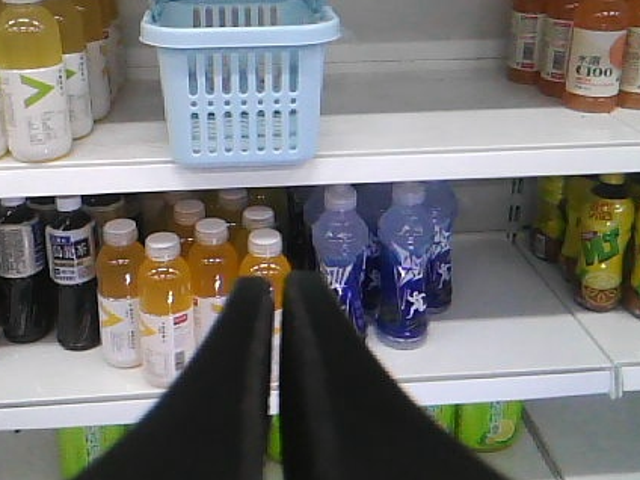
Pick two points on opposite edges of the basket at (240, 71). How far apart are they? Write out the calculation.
True size ~ 15.8 cm
Opposite edges: (160, 74), (322, 68)
Size in the image = sqrt((322 - 160)**2 + (74 - 68)**2) = 162 px
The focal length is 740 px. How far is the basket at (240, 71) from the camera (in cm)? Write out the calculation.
Depth = focal length * true size / size in the image = 740 * 15.8 / 162 = 72.2 cm
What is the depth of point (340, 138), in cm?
85.9
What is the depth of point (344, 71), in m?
1.129
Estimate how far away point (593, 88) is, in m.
0.923
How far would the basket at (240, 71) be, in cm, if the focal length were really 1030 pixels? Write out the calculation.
Depth = focal length * true size / size in the image = 1030 * 15.8 / 162 = 100.5 cm
